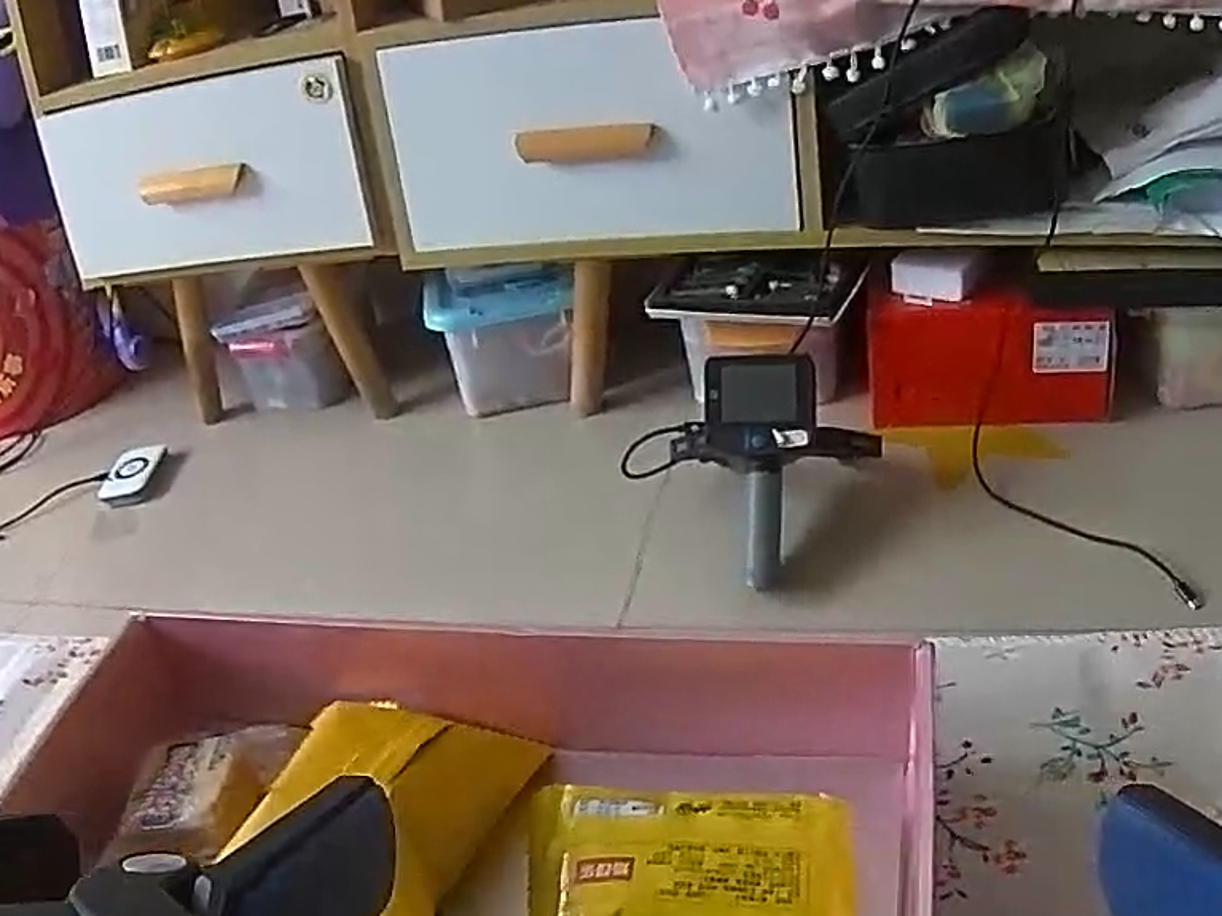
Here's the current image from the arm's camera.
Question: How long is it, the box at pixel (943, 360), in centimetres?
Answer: 22.4

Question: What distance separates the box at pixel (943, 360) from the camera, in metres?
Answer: 1.056

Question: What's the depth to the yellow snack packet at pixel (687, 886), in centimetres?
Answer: 27.2

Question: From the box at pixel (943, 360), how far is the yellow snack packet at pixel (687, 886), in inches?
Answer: 32.9

